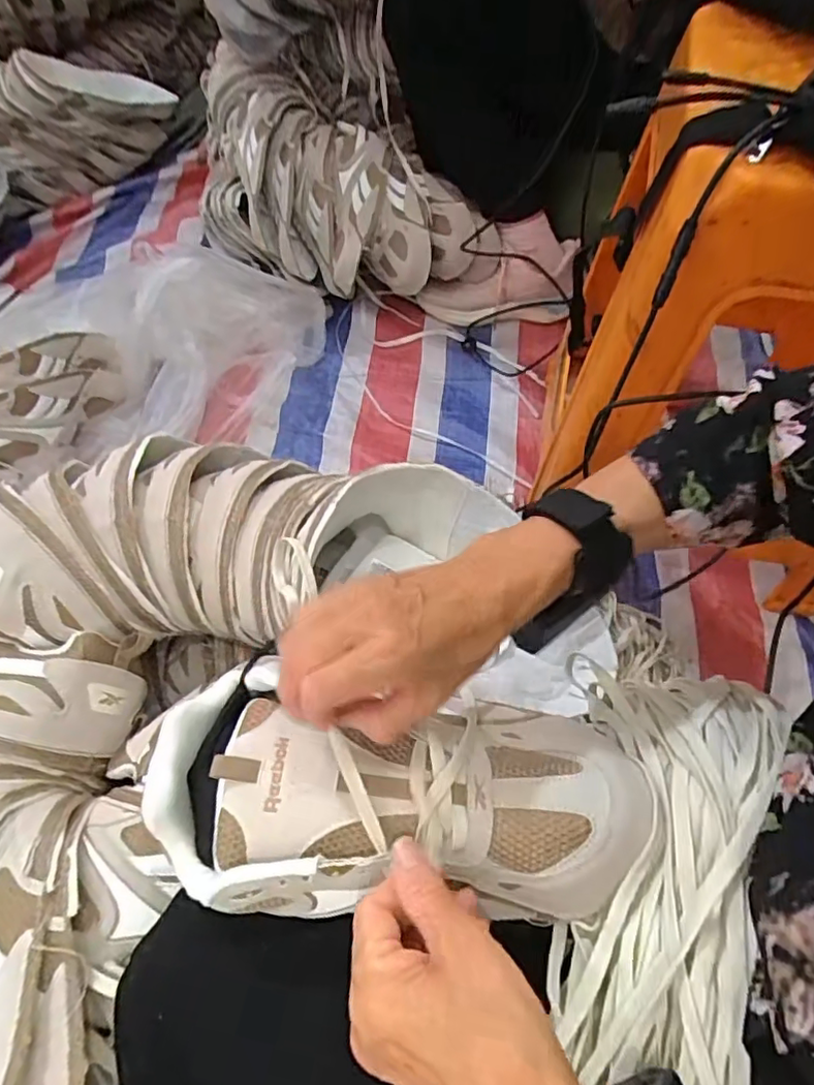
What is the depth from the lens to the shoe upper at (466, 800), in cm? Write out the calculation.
Edges: (147, 765), (634, 863)
True size across the line of sight: about 27.0 cm
Apparent size = sqrt((634 - 147)^2 + (863 - 765)^2) = 497 px
Focal length: about 610 px
Depth = focal length * true size / apparent size = 610 * 27.0 / 497 = 33.1 cm
